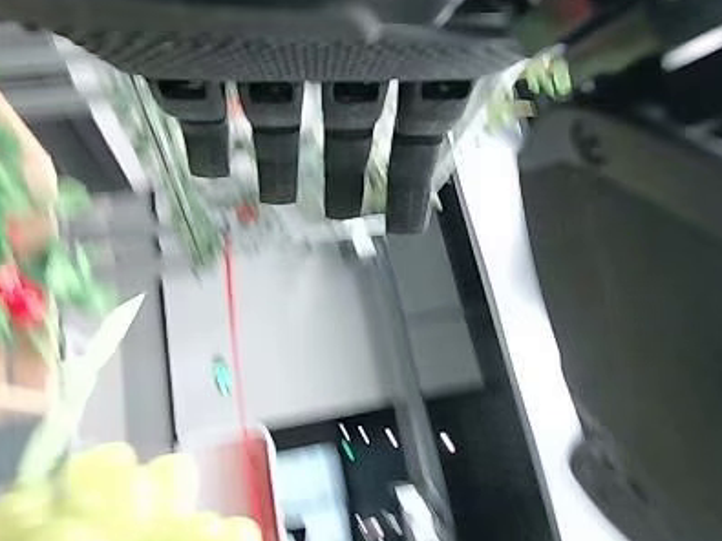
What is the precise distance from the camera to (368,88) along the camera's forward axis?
0.109 m

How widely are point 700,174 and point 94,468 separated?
194mm

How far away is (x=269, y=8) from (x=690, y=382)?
7.8 centimetres

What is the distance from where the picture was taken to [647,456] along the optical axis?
102 mm

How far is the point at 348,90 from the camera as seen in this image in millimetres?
111

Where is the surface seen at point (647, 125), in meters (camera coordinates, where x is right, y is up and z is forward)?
(0.034, 0.018, 0.071)

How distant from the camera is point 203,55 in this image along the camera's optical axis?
69 mm

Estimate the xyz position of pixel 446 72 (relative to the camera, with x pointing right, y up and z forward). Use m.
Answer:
(0.012, 0.027, 0.077)

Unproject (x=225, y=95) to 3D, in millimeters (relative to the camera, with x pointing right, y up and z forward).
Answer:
(-32, 41, 127)

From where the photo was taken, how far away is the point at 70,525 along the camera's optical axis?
168 mm

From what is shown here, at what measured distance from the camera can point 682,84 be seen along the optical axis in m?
0.069

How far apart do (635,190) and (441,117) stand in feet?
0.163

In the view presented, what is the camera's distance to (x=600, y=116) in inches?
2.92

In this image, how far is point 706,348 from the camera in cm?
8.3

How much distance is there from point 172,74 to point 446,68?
0.039m

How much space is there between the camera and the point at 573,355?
104 mm
